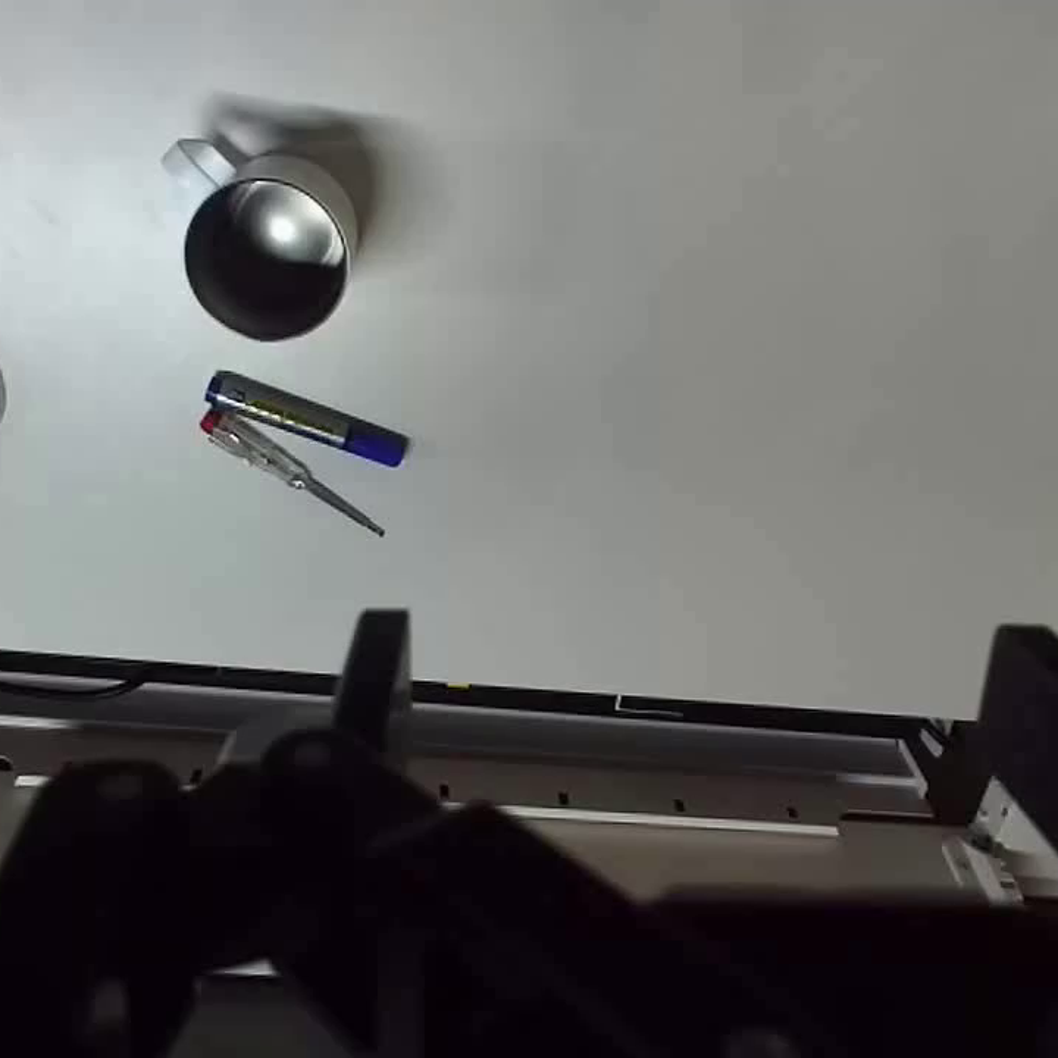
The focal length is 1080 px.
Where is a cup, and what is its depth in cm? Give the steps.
Location: (269, 244)
Edges: (252, 157), (290, 337)
Size in pixels = sqrt((290 - 252)**2 + (337 - 157)**2) = 184 px
True size ~ 9.8 cm
Depth = focal length * true size / size in pixels = 1080 * 9.8 / 184 = 57.5 cm
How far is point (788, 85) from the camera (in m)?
0.629
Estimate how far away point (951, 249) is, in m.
0.683
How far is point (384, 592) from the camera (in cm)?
76.2
